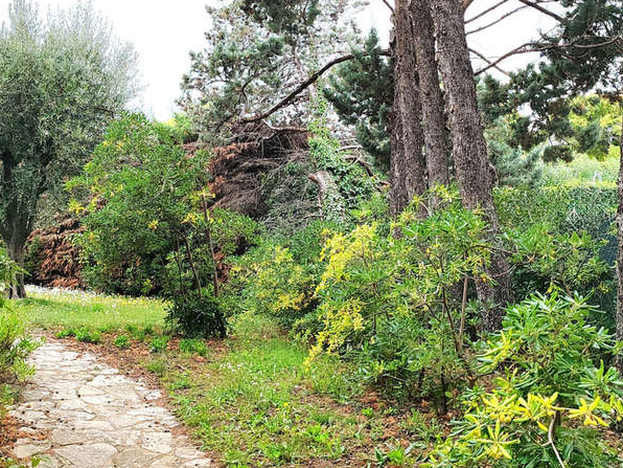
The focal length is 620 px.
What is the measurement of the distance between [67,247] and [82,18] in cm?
681

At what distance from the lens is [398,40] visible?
9462 mm

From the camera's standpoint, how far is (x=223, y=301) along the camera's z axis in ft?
30.2

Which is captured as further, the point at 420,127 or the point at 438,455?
the point at 420,127

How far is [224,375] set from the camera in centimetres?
713

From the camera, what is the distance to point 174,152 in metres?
8.68

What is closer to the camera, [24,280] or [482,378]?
[482,378]

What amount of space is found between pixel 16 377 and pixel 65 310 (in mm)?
6036

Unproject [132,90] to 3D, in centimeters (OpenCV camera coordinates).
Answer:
(-474, -381, 1635)

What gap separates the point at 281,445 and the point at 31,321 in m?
6.82

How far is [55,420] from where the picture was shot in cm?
573

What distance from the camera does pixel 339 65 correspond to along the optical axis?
1282 cm

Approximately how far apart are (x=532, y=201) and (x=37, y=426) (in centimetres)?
611

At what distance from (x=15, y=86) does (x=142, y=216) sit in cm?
693

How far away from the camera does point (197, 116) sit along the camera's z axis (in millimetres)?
12872

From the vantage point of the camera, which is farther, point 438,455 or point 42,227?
point 42,227

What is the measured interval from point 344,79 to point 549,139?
447cm

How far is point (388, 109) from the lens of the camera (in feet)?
37.6

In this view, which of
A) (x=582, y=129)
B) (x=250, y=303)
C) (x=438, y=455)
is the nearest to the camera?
(x=438, y=455)

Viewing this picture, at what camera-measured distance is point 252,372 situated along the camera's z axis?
7.03 metres

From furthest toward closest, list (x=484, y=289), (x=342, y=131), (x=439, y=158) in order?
(x=342, y=131) → (x=439, y=158) → (x=484, y=289)

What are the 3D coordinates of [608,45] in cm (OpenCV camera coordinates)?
(429, -272, 870)

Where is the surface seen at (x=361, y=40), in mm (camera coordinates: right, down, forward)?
(974, -3794, 11897)
